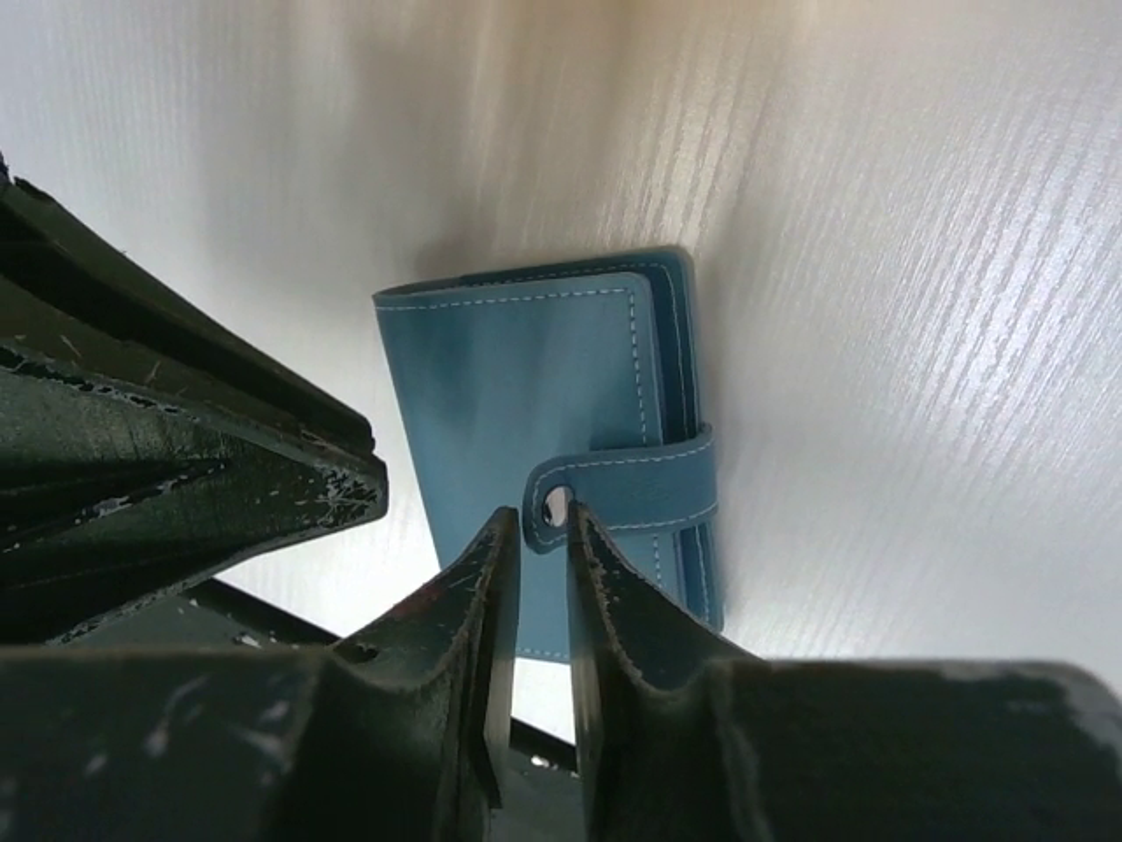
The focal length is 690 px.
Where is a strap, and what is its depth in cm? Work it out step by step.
Position in the image: (640, 490)
Edge pixels: (610, 451), (629, 533)
Size in the image = √((629 − 610)² + (533 − 451)²) = 84 px
Physical size ≈ 2.1 cm
Distance = focal length × physical size / size in the image = 690 × 2.1 / 84 = 17.2 cm
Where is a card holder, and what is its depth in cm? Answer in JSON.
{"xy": [547, 378], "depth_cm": 16.3}
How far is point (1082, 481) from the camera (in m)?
0.146
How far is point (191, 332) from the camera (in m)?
0.127
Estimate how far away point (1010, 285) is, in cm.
13.7
